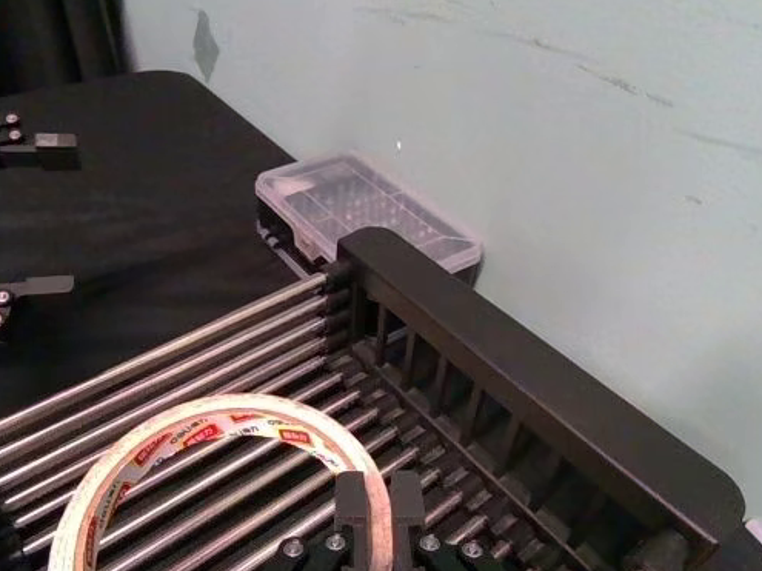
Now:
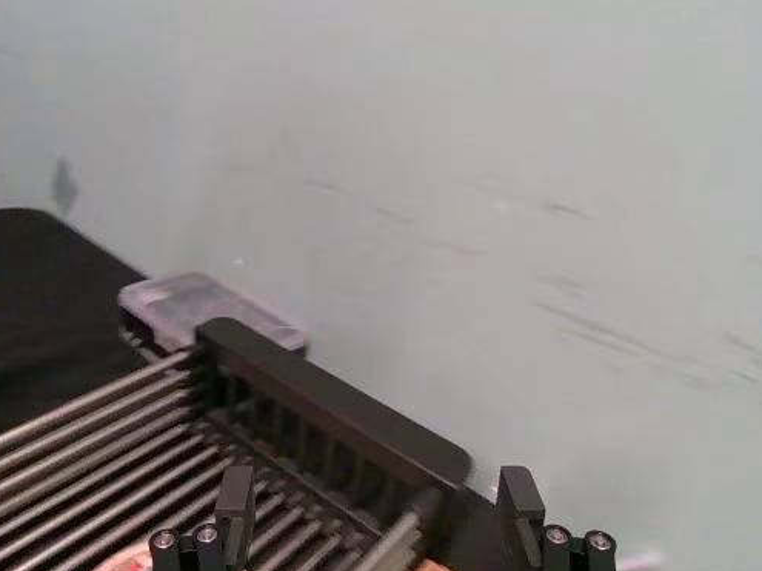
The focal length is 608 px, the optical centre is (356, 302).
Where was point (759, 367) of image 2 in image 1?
out of view
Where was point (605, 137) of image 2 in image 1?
out of view
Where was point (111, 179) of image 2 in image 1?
[253, 35]
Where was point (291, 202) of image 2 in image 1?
[479, 68]
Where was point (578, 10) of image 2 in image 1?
out of view
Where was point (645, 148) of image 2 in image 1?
out of view
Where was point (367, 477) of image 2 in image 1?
[562, 481]
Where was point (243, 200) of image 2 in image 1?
[412, 64]
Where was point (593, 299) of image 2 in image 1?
out of view
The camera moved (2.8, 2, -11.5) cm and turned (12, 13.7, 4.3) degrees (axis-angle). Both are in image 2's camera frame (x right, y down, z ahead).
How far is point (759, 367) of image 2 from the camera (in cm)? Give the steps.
Same point in image 1: out of view, so can't triangulate
Depth ≈ 30.2 cm
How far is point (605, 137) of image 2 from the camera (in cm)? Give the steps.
Same point in image 1: out of view, so can't triangulate
Depth ≈ 32.0 cm
